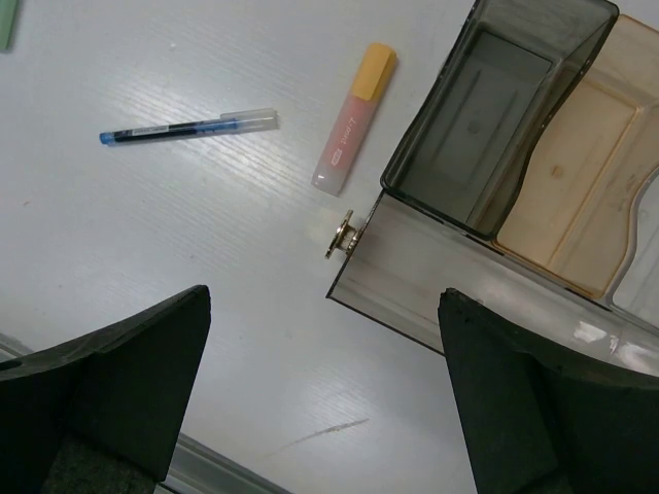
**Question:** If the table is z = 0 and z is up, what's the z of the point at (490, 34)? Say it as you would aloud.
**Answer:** Zero centimetres.

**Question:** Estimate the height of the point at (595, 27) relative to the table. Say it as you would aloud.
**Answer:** Five centimetres.

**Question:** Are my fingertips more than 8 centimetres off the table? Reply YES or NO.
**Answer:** YES.

